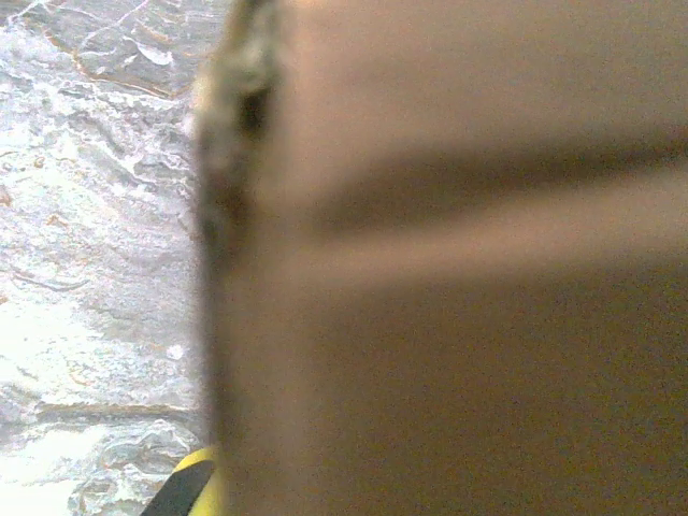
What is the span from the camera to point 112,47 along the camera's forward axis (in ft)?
1.093

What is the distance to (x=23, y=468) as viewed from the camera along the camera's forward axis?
26.1 cm

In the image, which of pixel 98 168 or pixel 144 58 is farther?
pixel 144 58

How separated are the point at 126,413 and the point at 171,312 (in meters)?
0.071

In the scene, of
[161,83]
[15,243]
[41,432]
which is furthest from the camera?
[161,83]

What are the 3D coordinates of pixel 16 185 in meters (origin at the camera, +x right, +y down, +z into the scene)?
(-0.238, -0.052, 0.298)

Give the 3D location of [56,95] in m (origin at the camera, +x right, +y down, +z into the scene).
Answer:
(-0.223, -0.125, 0.318)

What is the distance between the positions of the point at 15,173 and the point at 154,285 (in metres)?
0.130

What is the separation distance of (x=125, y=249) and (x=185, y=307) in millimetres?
61

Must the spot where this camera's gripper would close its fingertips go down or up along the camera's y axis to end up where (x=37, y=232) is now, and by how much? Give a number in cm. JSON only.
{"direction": "up", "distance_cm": 5.3}

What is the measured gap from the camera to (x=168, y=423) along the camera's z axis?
27.9cm

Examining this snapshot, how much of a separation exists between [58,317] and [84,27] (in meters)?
0.231

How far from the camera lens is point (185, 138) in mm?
325

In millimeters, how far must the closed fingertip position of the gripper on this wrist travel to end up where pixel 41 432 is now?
274

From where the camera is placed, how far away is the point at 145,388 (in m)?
0.281

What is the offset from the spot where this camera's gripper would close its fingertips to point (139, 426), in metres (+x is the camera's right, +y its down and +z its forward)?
(-0.140, 0.075, 0.183)

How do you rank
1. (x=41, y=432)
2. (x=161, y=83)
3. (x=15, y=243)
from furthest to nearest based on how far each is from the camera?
(x=161, y=83)
(x=15, y=243)
(x=41, y=432)

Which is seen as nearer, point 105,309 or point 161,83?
point 105,309

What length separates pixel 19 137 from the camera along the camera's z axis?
12.06 inches

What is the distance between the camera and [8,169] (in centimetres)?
30.0

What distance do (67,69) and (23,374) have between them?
8.99 inches

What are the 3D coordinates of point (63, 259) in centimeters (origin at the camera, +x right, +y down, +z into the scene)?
(-19.9, 0.1, 29.2)

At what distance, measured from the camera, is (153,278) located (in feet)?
0.977

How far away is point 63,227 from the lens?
0.974 ft

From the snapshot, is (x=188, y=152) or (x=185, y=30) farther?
(x=185, y=30)

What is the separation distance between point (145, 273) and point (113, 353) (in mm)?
57
